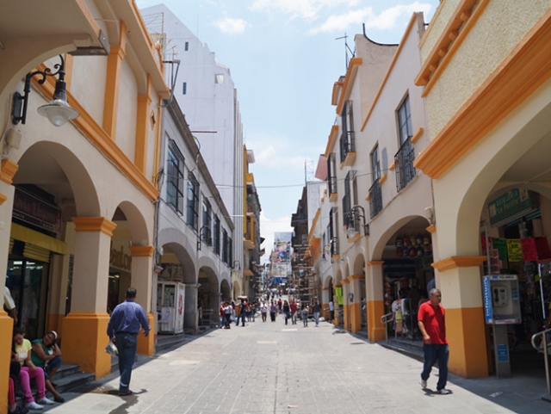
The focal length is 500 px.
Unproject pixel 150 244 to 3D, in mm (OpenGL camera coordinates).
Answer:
(-3250, -983, -13039)

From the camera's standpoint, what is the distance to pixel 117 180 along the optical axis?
34.8 feet

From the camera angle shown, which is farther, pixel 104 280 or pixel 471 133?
pixel 104 280

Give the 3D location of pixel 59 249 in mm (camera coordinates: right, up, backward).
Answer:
(-5270, -1031, -12281)

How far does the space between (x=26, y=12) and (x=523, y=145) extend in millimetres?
6672

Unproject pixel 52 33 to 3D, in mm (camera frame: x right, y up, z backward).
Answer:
(-2615, 2035, -5883)

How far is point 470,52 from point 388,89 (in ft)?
18.5

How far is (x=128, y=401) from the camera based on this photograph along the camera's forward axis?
7.24m

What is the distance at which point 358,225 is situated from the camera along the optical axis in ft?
60.4

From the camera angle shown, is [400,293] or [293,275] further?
[293,275]

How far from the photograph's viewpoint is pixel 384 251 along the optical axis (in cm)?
1914

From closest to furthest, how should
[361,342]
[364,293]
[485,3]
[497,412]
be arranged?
[497,412] → [485,3] → [361,342] → [364,293]

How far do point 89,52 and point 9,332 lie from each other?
3.67m

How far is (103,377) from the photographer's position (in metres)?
9.36

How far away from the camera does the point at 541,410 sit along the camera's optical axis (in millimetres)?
6172

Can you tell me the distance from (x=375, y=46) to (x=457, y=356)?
1245cm

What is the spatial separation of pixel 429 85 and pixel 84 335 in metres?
8.33

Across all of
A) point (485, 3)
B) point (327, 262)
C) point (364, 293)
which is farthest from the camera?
point (327, 262)

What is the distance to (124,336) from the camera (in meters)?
7.62

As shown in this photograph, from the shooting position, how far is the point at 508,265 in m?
11.8

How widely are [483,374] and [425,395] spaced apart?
1.82 m

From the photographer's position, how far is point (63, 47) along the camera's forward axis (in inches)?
234

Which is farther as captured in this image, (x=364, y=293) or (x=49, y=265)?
(x=364, y=293)
